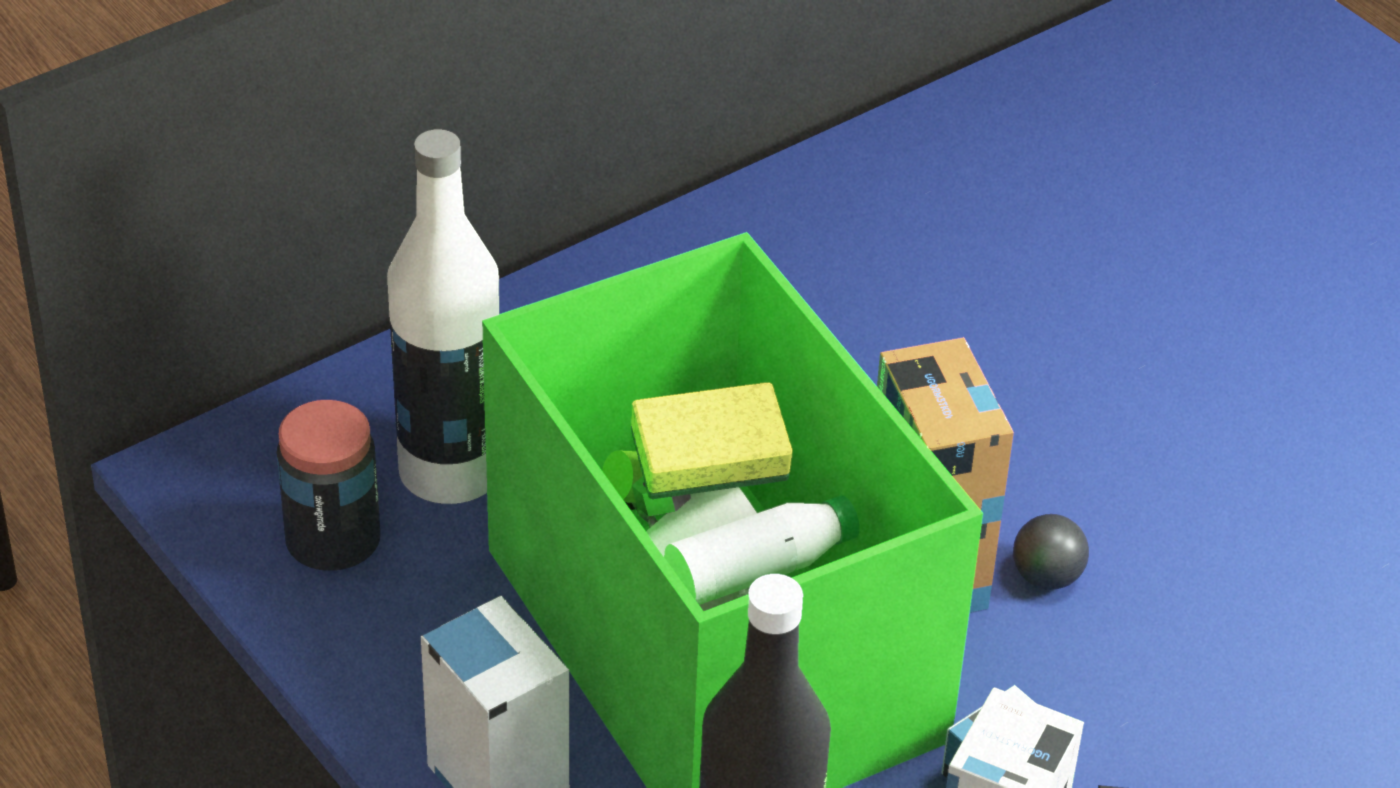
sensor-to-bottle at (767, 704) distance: 1.69 metres
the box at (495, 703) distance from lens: 1.81 metres
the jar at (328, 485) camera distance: 2.00 metres
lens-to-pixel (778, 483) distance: 2.08 metres
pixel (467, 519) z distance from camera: 2.10 metres
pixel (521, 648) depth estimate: 1.84 metres
